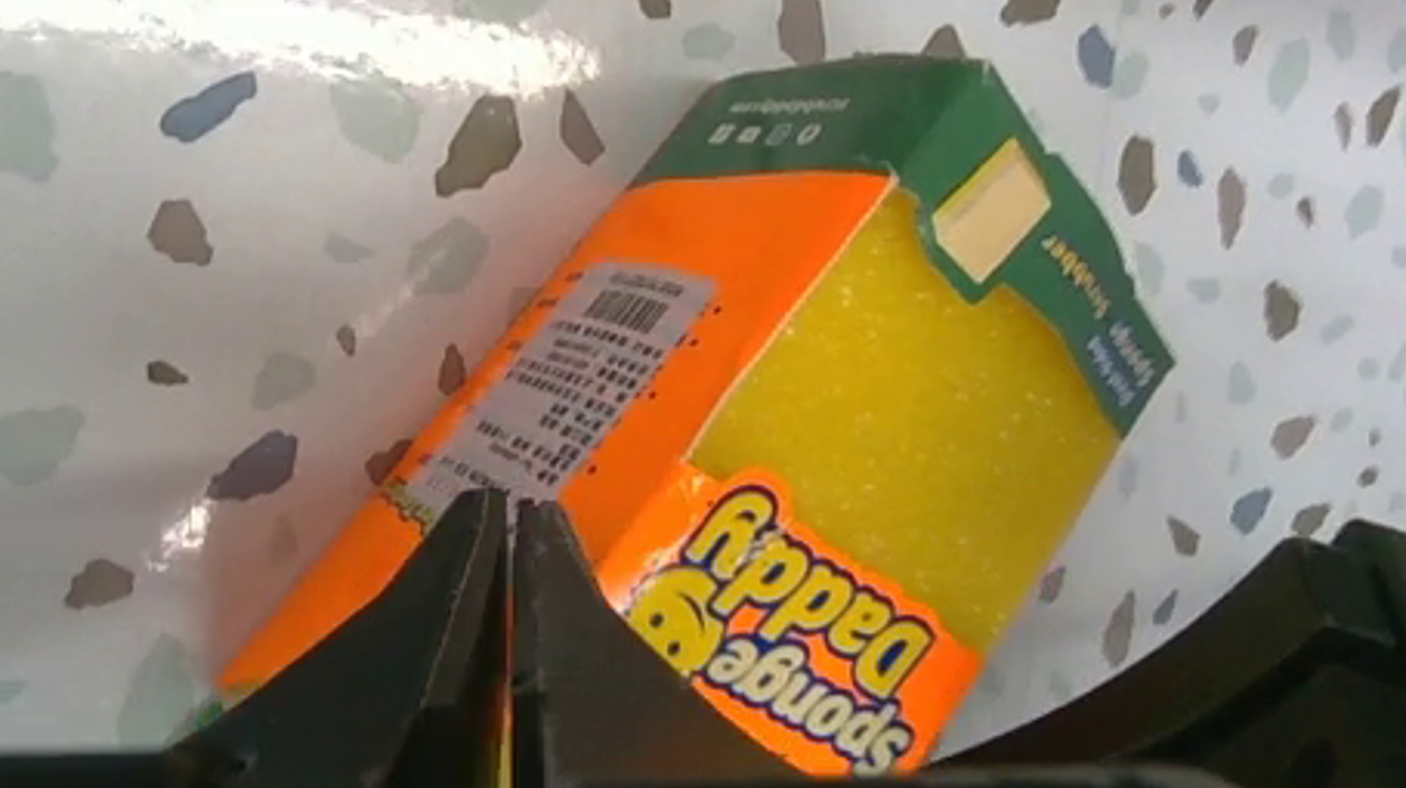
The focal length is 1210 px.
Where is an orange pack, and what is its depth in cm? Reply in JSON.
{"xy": [826, 387], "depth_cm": 16.4}
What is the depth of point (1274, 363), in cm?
33.3
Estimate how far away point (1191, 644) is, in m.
0.179
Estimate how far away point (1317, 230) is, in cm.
33.5
